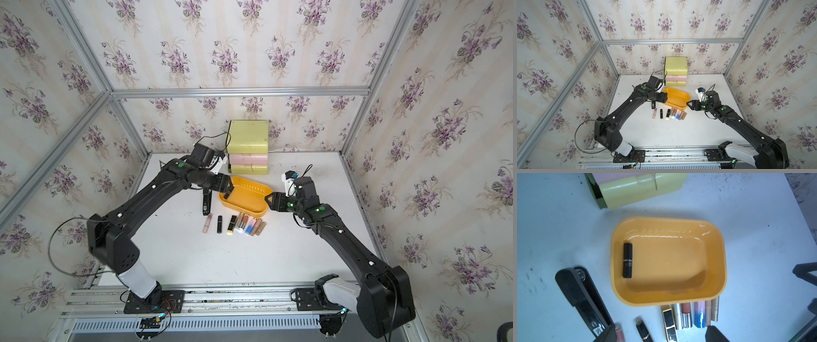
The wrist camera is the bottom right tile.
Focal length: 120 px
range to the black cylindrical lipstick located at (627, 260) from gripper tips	200 millimeters
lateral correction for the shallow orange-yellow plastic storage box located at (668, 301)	Right: 7 millimeters
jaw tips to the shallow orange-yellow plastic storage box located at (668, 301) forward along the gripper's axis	118 millimeters
